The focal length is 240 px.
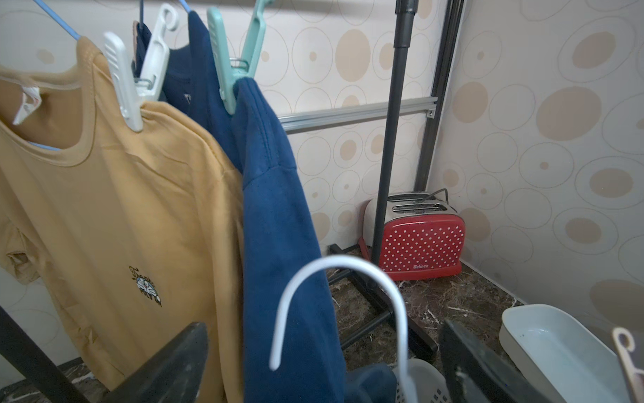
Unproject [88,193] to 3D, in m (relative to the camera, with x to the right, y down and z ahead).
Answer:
(-0.220, -0.007, 0.224)

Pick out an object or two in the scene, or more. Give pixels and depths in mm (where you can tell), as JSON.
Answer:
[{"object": "white dish", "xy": [558, 348], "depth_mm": 499}, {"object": "white clothespin", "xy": [124, 85], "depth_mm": 149}, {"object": "teal clothespin", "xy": [226, 63]}]

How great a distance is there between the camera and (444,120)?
0.775 m

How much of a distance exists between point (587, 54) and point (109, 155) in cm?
80.1

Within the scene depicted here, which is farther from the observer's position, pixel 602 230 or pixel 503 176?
pixel 503 176

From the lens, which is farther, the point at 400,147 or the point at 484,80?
the point at 400,147

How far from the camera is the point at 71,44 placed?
35.9cm

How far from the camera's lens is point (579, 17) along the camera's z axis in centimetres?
47.0

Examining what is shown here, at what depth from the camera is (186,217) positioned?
0.664 ft

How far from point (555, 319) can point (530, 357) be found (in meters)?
0.144

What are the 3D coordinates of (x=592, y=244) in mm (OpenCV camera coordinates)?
(613, 91, 526)

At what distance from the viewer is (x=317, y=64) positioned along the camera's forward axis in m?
0.548

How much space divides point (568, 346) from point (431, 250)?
12.30 inches

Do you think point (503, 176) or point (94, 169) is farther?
point (503, 176)

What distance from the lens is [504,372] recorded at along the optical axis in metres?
0.066

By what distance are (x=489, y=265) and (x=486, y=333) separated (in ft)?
0.867

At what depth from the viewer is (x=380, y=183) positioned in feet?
1.629

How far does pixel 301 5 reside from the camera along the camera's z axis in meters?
0.483
